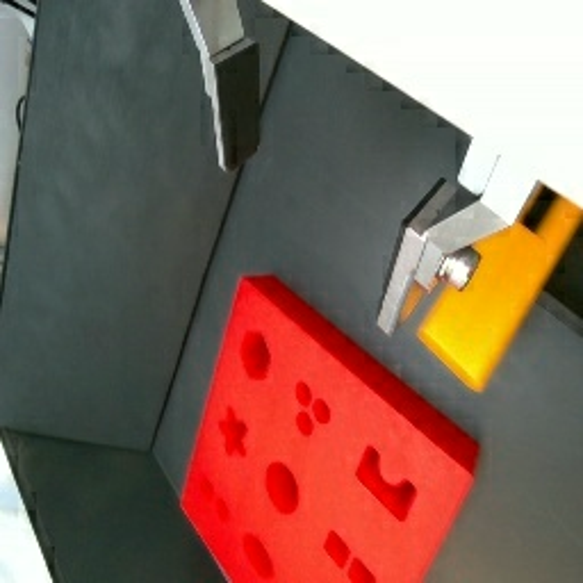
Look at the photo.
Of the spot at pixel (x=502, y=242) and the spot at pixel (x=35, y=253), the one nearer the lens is the spot at pixel (x=502, y=242).
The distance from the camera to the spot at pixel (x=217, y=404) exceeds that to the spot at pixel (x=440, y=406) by 8 cm.
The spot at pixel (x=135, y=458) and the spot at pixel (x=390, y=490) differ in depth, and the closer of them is the spot at pixel (x=390, y=490).
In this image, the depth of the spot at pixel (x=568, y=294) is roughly 24 cm.
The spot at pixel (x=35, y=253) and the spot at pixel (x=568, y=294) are 50 cm apart.
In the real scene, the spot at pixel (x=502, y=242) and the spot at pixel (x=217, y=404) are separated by 28 cm, point to point.
